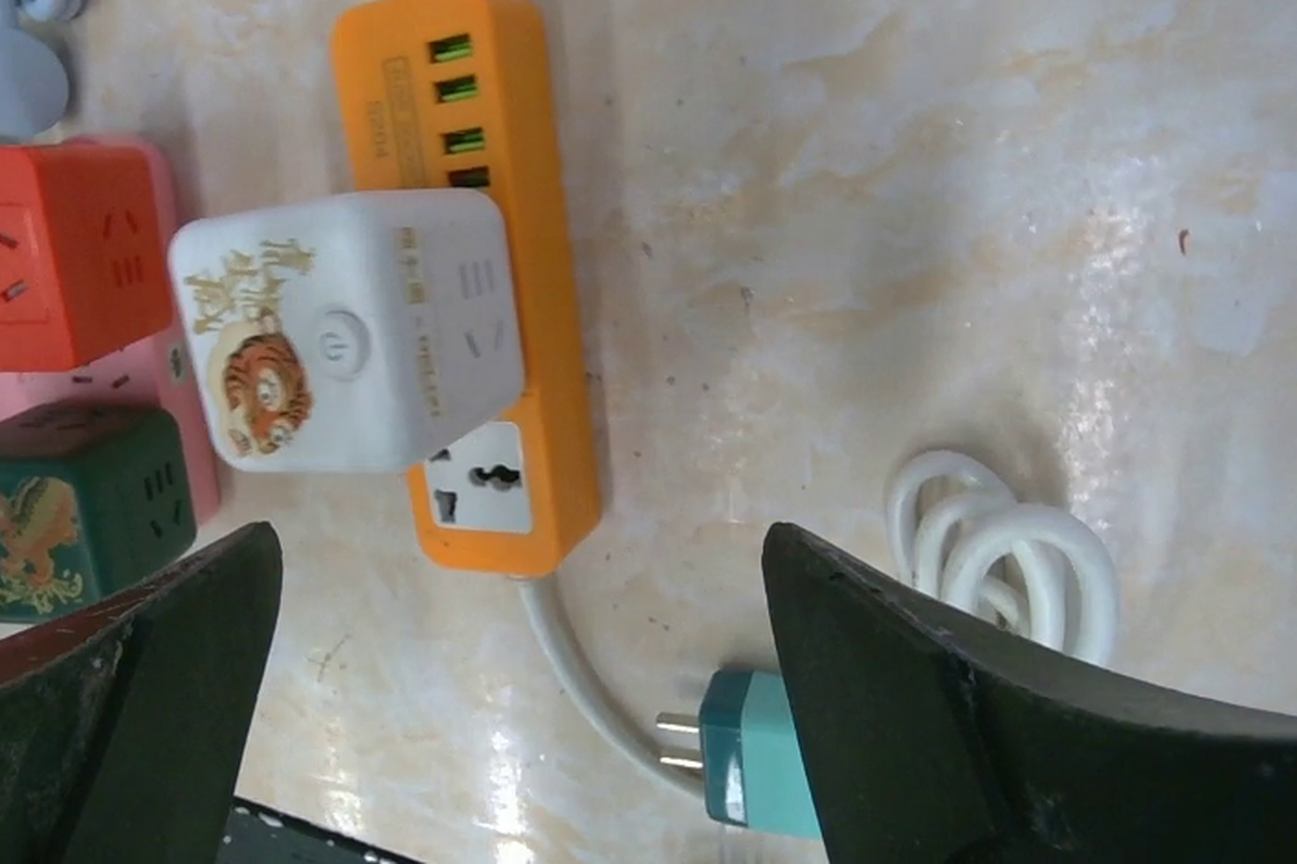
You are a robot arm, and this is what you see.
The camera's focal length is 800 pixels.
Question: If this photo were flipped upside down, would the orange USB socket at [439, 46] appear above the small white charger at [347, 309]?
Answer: no

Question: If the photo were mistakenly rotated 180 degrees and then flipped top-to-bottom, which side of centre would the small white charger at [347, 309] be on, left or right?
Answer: right

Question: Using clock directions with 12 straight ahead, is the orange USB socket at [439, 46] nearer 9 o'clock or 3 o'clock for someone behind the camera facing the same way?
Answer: 9 o'clock

